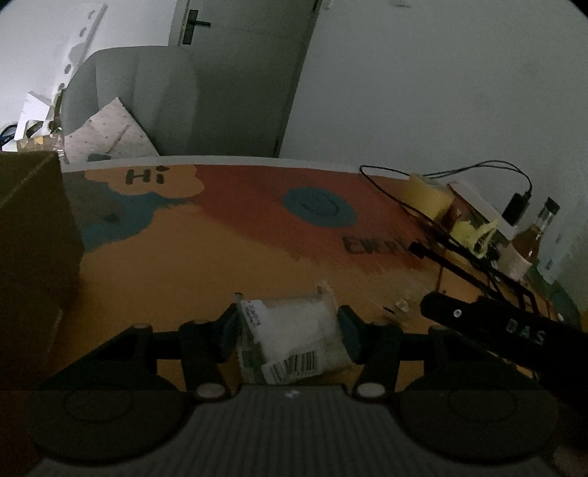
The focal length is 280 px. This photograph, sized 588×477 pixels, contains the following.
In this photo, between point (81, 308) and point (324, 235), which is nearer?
point (81, 308)

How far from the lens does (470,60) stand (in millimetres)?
562

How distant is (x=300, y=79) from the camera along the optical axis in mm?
1567

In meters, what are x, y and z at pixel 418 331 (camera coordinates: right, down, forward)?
(0.108, 0.074, 0.209)

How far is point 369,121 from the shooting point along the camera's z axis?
1.051 m

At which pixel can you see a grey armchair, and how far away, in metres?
[140,98], 0.694 metres

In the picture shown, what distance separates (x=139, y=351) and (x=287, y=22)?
190.2 cm

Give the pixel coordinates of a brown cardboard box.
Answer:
[33,257]

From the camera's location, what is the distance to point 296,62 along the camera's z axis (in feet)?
5.002

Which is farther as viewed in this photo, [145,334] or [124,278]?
[124,278]

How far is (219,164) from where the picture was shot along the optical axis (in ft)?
1.185

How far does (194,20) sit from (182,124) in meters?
1.042

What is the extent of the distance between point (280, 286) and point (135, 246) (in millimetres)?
128

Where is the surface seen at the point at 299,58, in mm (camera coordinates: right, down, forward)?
(52, -1239, 1512)

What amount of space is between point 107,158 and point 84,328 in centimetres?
69.1

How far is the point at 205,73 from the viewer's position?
1384 mm

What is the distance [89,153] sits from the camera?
0.613m

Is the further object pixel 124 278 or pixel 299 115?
pixel 299 115

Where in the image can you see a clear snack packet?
(294, 338)

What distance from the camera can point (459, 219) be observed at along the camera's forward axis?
35.4cm

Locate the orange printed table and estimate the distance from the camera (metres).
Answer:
[183, 257], 0.213 metres
